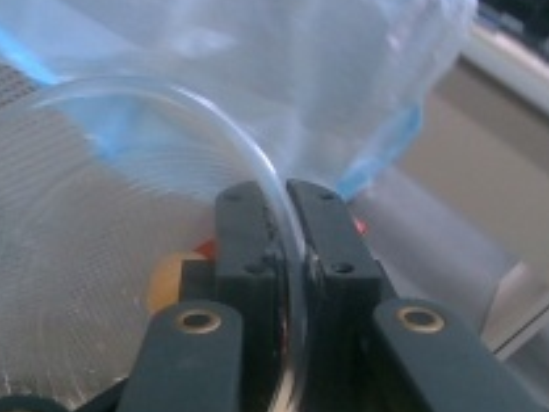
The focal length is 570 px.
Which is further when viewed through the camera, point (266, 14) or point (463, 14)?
point (463, 14)

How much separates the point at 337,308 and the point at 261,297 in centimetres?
1.0

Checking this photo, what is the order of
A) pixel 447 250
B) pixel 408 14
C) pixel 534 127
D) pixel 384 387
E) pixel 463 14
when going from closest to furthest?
pixel 384 387 → pixel 408 14 → pixel 463 14 → pixel 534 127 → pixel 447 250

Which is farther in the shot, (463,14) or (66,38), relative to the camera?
(463,14)

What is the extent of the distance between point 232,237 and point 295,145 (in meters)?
0.094

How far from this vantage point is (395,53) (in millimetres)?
173

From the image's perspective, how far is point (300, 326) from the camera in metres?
0.084

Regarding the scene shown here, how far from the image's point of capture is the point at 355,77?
0.566 ft

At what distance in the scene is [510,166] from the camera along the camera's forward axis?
1497 mm

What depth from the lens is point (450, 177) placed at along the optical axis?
1572 mm

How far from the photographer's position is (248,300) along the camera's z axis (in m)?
0.080

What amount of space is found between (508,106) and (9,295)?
1482 millimetres

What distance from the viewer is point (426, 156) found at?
5.189 feet

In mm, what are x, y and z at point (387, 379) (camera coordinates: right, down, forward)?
(13, 20, 67)

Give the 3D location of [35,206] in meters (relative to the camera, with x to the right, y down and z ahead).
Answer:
(-0.064, 0.000, 0.147)

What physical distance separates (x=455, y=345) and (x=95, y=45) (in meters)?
0.122

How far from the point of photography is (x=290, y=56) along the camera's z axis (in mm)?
162
